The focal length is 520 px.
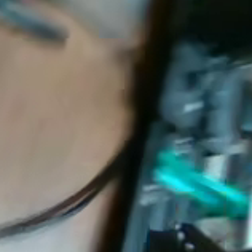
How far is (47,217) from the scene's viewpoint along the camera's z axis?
31.5cm

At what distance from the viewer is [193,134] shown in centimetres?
38.7

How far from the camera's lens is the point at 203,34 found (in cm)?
40.9

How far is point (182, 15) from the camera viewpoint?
41.4cm

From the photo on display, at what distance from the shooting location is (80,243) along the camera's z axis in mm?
329

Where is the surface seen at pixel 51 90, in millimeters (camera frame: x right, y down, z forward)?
(-50, -24, 340)

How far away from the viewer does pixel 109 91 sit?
1.234 ft

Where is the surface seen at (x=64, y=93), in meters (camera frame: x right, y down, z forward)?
(-0.042, -0.022, 0.347)

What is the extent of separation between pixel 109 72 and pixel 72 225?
115 millimetres

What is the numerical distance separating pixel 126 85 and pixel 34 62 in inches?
3.23

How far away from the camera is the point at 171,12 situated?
0.449 m

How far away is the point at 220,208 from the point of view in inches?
15.18

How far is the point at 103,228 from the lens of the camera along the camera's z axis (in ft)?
1.130

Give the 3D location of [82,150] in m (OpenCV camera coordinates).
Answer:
(-0.030, 0.016, 0.346)
